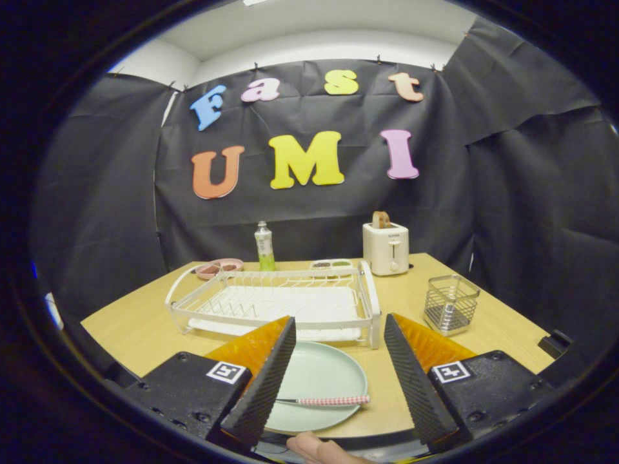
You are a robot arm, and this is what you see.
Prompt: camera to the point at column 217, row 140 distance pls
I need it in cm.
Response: 93.3 centimetres

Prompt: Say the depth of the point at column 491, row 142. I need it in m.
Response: 0.573 metres

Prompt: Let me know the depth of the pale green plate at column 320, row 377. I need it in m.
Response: 0.214 metres

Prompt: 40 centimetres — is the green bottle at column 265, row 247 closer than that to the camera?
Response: No

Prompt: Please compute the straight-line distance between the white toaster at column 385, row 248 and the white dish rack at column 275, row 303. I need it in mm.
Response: 364 millimetres

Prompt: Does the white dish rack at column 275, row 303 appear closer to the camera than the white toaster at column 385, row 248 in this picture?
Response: Yes

